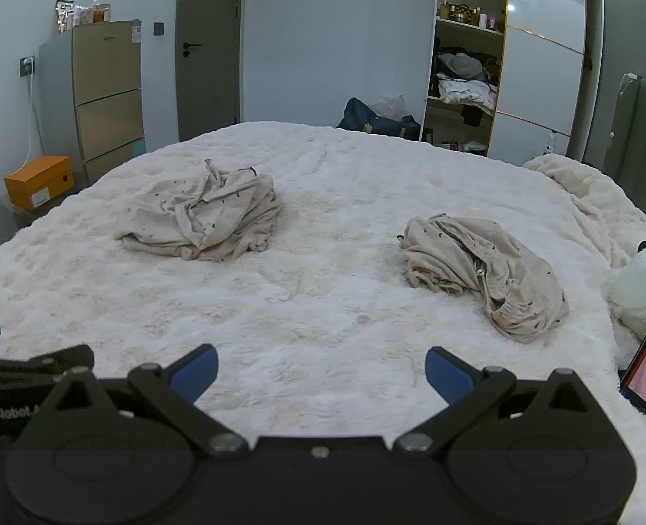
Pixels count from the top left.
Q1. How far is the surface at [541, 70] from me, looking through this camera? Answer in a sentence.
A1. The surface at [541, 70] appears at a camera distance of 139 cm.

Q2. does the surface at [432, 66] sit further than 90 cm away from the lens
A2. Yes.

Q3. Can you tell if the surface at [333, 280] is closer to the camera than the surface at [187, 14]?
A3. Yes.

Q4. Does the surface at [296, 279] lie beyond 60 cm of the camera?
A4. No.

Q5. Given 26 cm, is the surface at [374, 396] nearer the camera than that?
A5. No.

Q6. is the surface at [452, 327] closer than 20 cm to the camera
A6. No.

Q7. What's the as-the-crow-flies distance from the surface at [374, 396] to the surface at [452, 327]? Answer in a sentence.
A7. The 3D distance between the surface at [374, 396] and the surface at [452, 327] comes to 16 cm.

